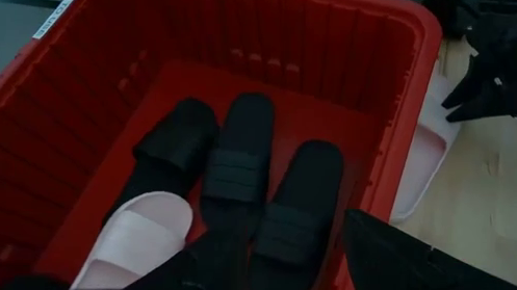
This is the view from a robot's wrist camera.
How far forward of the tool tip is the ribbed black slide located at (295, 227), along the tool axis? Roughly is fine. Around 268 mm.
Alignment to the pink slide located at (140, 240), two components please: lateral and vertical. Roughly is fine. 157 mm to the left; 158 mm down.
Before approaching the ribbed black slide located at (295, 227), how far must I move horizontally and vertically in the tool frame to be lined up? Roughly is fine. 24 mm to the right; 156 mm down.
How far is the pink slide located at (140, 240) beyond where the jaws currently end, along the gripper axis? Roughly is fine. Around 238 mm.
